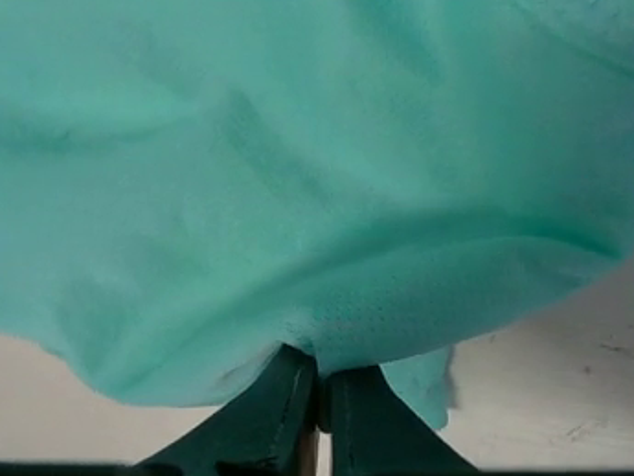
How far is the surface at 375,357 located from the surface at 546,127? A rough figure will do.
Answer:
2 in.
For the surface at 247,407 and the surface at 355,142, which is farther from the camera?
Answer:
The surface at 355,142.
What depth would a depth sensor at the camera report for the surface at 504,226? A rough figure will do.
Answer:
6 in.
Please report the distance between the lens and the surface at 375,357. A rough figure will do.
Answer:
6 in.
